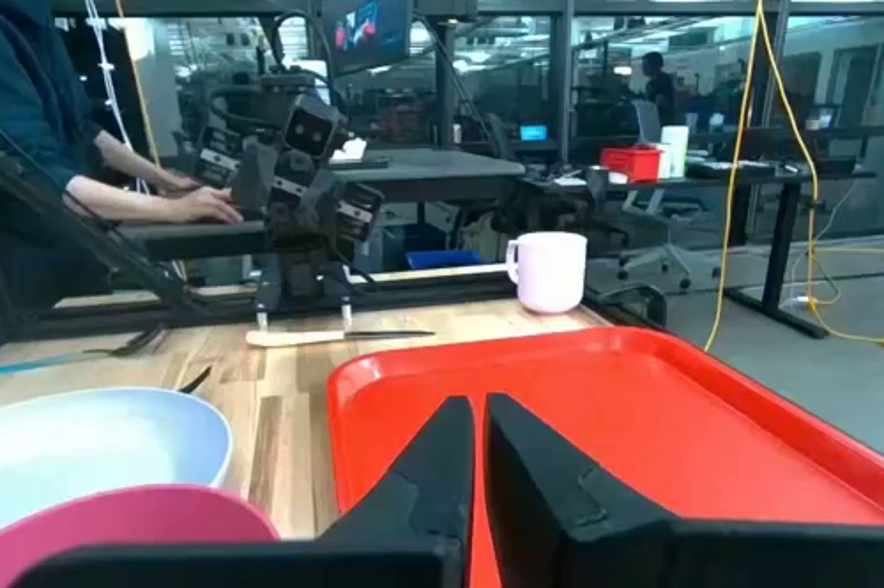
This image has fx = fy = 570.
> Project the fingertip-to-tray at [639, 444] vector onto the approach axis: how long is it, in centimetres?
28.3
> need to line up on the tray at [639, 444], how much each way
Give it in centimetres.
right by 15.7, down by 18.8
